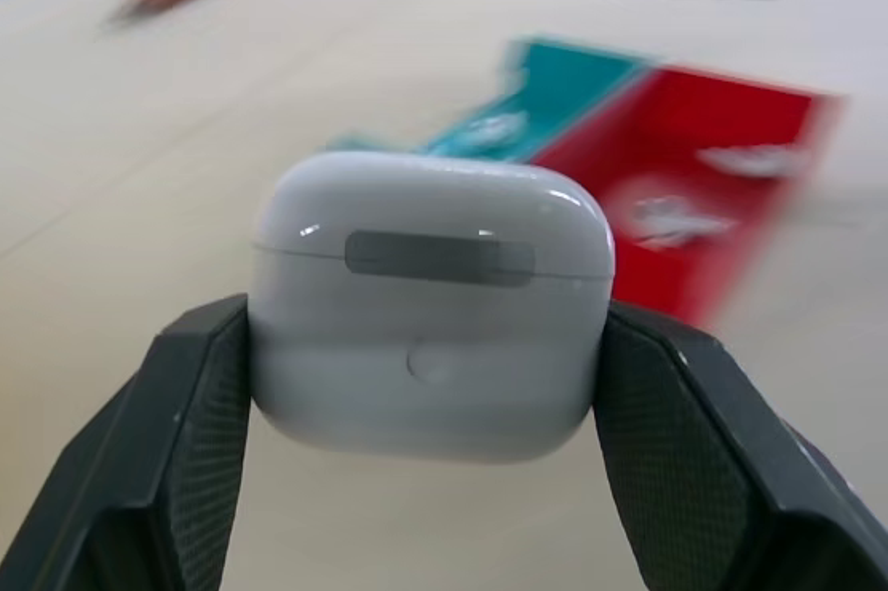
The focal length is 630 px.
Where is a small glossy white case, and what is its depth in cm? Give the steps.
Position in the image: (432, 305)
Edges: (250, 289), (602, 325)
Size in the image = √((602 - 250)² + (325 - 289)²) = 354 px
Real size ≈ 4.9 cm
Distance from the camera = focal length · real size / size in the image = 630 · 4.9 / 354 = 8.7 cm
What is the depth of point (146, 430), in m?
0.064
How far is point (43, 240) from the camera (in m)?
0.296
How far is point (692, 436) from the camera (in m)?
0.067
